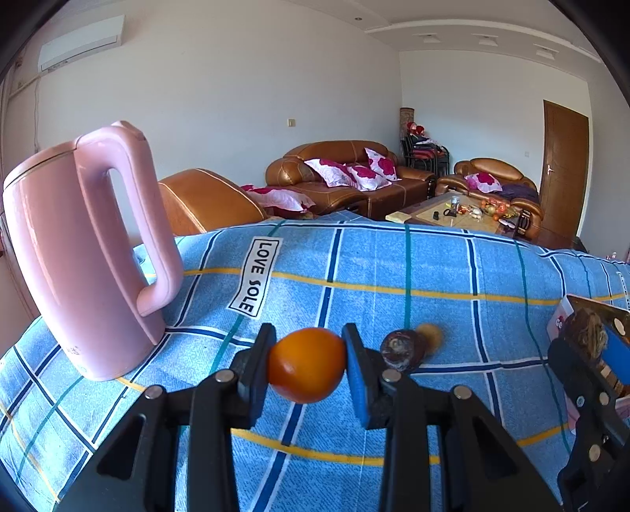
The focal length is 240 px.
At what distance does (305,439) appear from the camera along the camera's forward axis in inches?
5.14

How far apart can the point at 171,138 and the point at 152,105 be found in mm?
371

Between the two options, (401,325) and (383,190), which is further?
(383,190)

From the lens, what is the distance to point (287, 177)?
7.012ft

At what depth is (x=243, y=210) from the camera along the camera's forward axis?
0.905m

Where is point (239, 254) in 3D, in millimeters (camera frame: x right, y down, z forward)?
(-78, -17, 268)

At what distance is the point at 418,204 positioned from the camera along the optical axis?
5.245ft

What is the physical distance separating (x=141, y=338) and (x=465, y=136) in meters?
4.409

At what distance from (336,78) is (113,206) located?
3298 millimetres

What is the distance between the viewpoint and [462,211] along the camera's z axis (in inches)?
58.36

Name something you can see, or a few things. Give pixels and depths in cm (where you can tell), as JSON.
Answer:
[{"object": "low table", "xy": [448, 222]}, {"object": "tall pink kettle", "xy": [78, 252]}, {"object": "small tan fruit", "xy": [431, 334], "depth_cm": 17.5}, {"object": "blue checked cloth", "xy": [394, 268], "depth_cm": 23.7}]

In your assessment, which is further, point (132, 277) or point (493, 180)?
point (493, 180)

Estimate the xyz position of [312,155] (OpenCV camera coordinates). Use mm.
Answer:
(48, -1174, 2290)

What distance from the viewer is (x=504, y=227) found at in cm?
123.5

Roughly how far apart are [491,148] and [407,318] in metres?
4.170

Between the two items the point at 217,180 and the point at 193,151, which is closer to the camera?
the point at 217,180

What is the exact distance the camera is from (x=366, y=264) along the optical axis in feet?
0.798

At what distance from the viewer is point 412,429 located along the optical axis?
0.052 m
